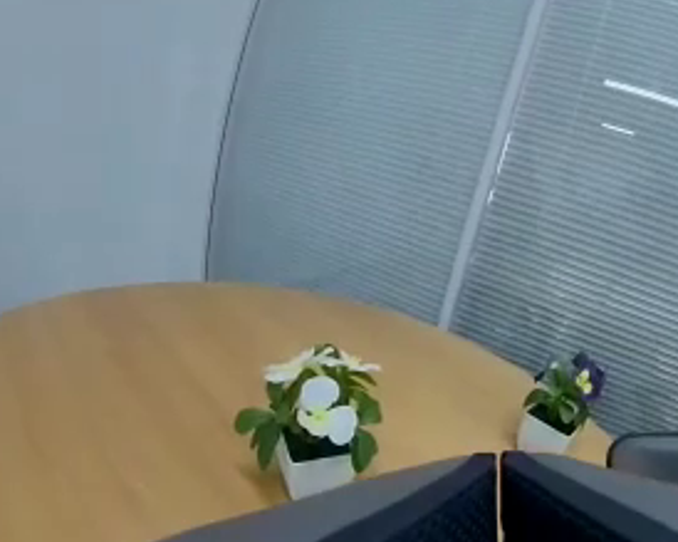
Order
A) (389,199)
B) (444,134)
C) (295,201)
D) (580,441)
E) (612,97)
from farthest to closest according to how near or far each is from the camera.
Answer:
1. (295,201)
2. (389,199)
3. (444,134)
4. (612,97)
5. (580,441)

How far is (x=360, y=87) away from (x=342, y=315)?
0.745 meters

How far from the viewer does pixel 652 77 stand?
24.20 inches

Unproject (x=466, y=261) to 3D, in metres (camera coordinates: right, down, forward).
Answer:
(0.335, -0.028, 0.968)

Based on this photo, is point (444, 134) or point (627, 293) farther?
point (444, 134)

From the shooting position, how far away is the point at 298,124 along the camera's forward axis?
1.286 m

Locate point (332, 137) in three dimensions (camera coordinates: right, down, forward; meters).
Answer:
(-0.034, -0.421, 1.200)

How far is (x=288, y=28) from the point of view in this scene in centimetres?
129.4

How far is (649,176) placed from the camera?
2.134ft

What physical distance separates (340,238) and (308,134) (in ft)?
1.205

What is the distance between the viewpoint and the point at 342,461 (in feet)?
1.082

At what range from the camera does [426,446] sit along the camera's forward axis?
43.4 centimetres

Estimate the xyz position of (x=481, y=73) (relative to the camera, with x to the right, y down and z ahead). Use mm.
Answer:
(343, -540, 884)

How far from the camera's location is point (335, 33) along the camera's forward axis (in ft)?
3.830

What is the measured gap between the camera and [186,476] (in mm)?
361

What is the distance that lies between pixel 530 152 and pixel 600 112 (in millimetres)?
205

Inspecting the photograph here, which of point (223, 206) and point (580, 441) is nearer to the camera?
point (580, 441)

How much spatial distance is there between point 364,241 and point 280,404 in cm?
88.2

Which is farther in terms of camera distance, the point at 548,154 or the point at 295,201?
the point at 295,201

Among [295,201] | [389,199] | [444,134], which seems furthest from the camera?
[295,201]

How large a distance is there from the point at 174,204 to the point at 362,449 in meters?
1.431

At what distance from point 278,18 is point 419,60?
2.169 feet

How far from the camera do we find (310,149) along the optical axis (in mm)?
1260
